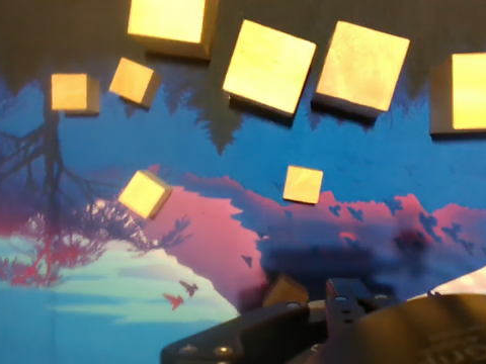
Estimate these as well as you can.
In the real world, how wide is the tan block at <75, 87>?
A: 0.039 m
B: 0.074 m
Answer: A
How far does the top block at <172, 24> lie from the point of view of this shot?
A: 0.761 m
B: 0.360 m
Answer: B
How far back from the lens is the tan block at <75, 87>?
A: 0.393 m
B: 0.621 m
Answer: A
